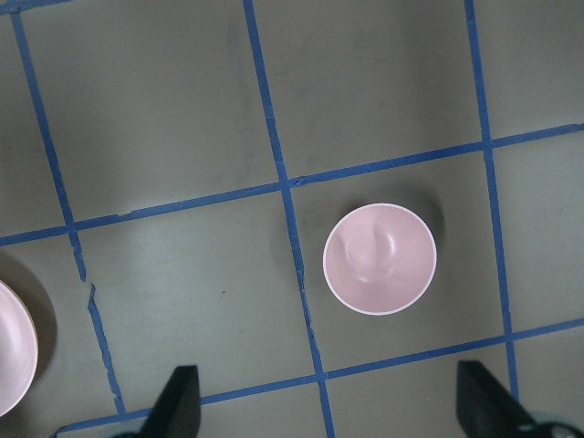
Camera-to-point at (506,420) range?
The point at (506,420) sits about 11.1 centimetres away.

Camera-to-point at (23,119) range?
The point at (23,119) sits about 44.9 centimetres away.

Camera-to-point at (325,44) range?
The point at (325,44) sits about 45.3 centimetres away.

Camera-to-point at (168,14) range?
The point at (168,14) sits about 44.0 centimetres away.

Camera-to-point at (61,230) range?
The point at (61,230) sits about 47.0 centimetres away.

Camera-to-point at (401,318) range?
The point at (401,318) sits about 50.9 centimetres away.

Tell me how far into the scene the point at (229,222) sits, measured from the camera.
47.8 centimetres, roughly.

